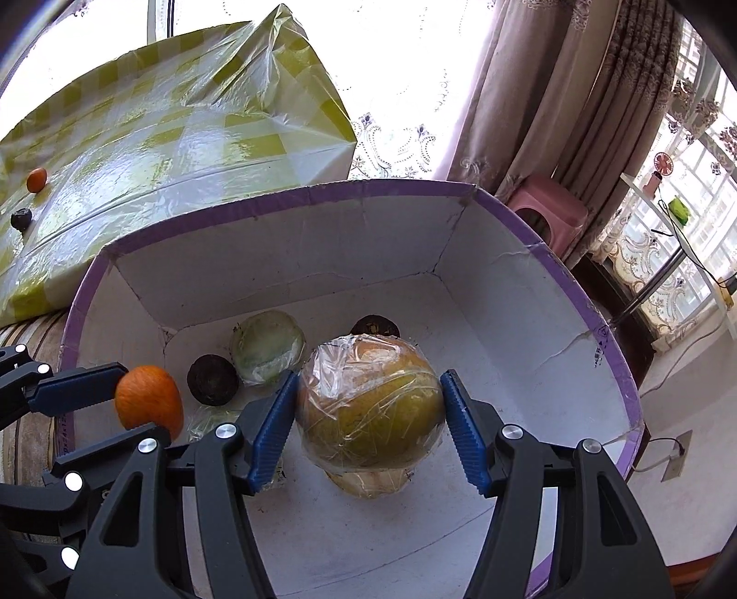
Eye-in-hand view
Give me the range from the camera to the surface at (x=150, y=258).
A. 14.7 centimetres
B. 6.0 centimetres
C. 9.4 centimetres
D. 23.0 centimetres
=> A
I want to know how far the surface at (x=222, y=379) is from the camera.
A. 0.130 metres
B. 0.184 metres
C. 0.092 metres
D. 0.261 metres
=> B
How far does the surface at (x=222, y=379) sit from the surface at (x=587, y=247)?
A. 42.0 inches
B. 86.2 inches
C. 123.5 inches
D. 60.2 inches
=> D
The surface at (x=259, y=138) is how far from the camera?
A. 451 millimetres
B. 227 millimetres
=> B
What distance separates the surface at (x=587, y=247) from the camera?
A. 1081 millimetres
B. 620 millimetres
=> A
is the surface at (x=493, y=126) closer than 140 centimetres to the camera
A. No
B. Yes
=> B
